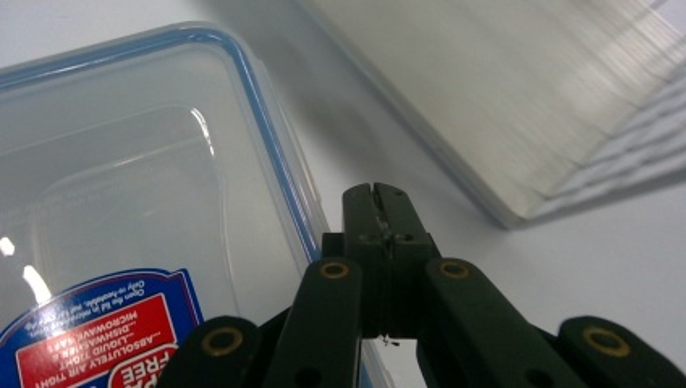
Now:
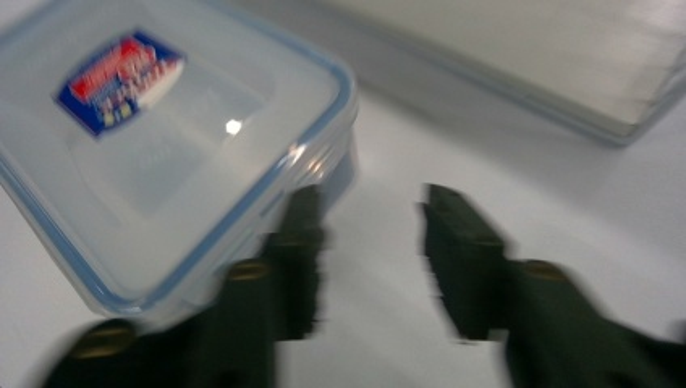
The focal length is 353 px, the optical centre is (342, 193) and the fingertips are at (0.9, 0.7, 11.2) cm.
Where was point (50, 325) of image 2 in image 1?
out of view
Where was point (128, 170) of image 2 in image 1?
out of view
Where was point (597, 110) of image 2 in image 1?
[494, 191]
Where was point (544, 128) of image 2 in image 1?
[442, 189]
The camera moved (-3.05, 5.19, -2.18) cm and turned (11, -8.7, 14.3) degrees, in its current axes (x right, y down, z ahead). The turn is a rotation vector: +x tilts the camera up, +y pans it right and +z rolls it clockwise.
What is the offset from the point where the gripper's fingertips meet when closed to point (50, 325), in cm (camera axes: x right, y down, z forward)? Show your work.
Same point in image 1: out of view, so can't triangulate
Depth ≈ 18.4 cm
Right of the camera ≈ -15.4 cm
Down from the camera ≈ 7.0 cm
From the fingertips = (right, down, depth) - fingertips = (-15.4, 7.0, 18.4) - (0.9, 0.7, 11.2) = (-16.3, 6.3, 7.2) cm
Would closing now pinch that exact spot? no
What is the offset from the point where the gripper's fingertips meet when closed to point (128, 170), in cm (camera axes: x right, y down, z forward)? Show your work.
Same point in image 1: out of view, so can't triangulate
Depth ≈ 13.0 cm
Right of the camera = (x - centre x) · depth / focal length = (128 - 342) · 13.0 / 353 = -7.9 cm
Down from the camera = (y - centre y) · depth / focal length = (170 - 193) · 13.0 / 353 = -0.8 cm
From the fingertips = (right, down, depth) - fingertips = (-7.9, -0.8, 13.0) - (0.9, 0.7, 11.2) = (-8.8, -1.5, 1.8) cm
Would closing now pinch that exact spot? no
